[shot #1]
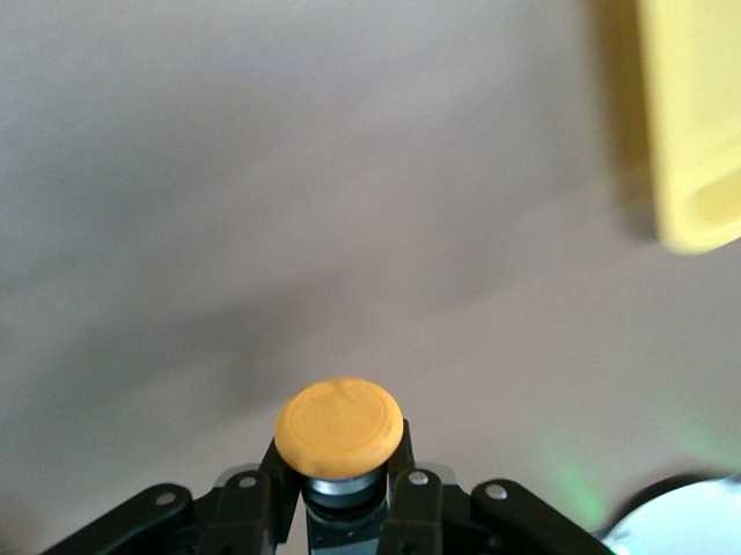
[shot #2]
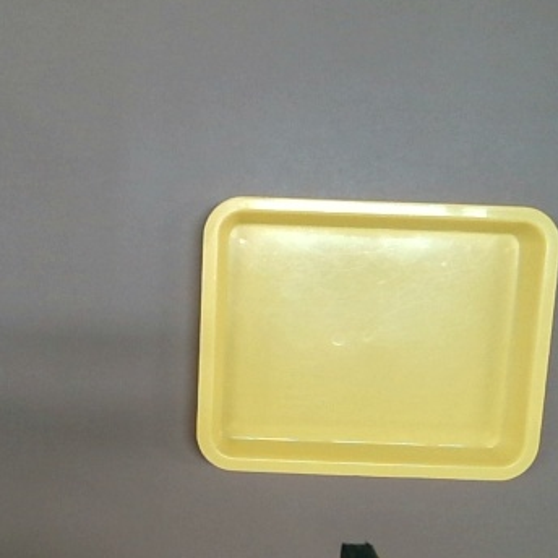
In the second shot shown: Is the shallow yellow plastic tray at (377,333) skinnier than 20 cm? no
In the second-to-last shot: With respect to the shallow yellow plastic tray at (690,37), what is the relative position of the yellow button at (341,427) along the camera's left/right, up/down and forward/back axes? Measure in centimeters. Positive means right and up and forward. (-17, -16, -9)
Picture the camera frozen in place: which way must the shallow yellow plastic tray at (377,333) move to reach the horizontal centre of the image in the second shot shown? left
